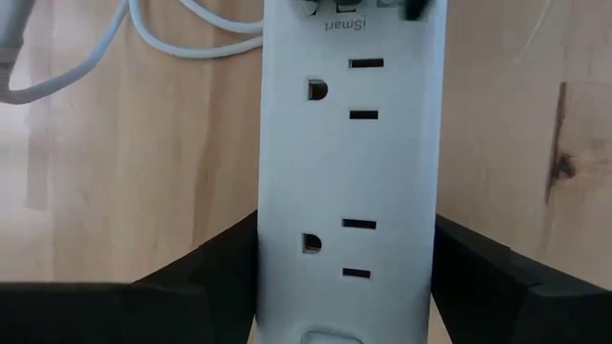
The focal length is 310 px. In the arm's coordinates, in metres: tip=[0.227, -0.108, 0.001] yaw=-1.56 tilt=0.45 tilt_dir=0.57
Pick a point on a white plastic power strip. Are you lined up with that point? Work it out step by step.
White plastic power strip: pixel (349, 158)
Where the gripper would land: (337, 229)
Error right in the image ~ 0.008 m
Error up in the image ~ 0.022 m
Image right, in the arm's axes = (cos(yaw), sin(yaw)) = (cos(-1.56), sin(-1.56)) = (0.011, -1.000)
Image up, in the arm's axes = (-sin(yaw), cos(yaw)) = (1.000, 0.011)
Move = error right * image right + error up * image up = 0.008 * (0.011, -1.000) + 0.022 * (1.000, 0.011) = (0.022, -0.008) m
New position = tip + move = (0.227, -0.108) + (0.022, -0.008) = (0.249, -0.116) m
Length of the move = sqrt(0.022**2 + (-0.008)**2) = 0.023 m
Lined up (within 0.02 m)? 0.023 >= 0.02, so no
